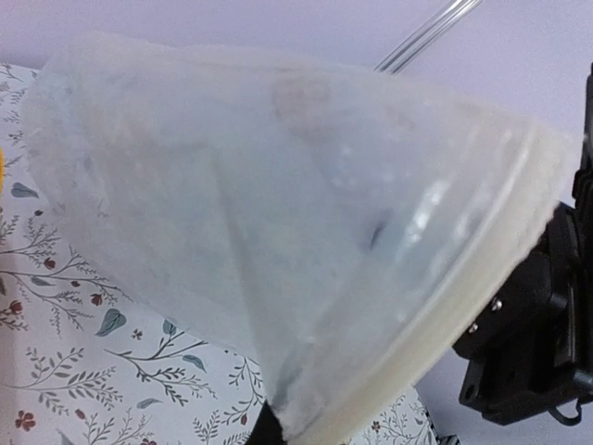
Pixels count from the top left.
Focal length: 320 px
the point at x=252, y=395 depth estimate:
29.3 centimeters
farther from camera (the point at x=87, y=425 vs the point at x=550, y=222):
the point at x=87, y=425
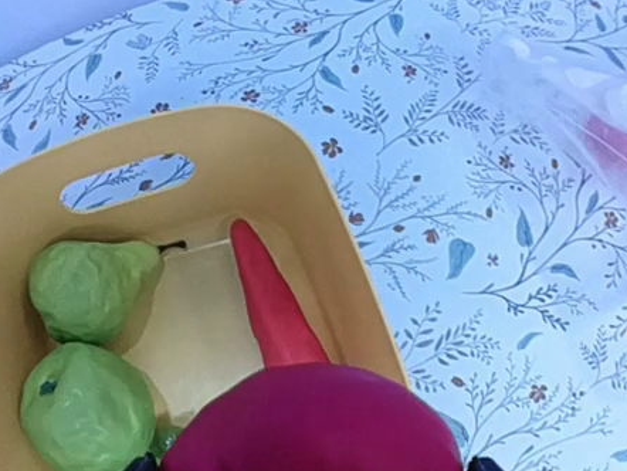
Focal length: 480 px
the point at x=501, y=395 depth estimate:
30.2 centimeters
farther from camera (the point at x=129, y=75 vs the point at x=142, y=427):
the point at x=129, y=75
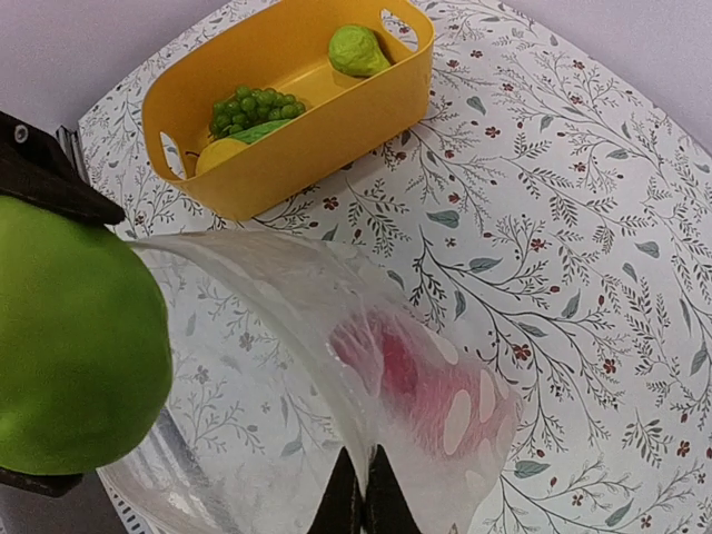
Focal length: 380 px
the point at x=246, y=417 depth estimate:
21.9 centimeters
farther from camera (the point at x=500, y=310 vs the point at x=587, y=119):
the point at x=587, y=119
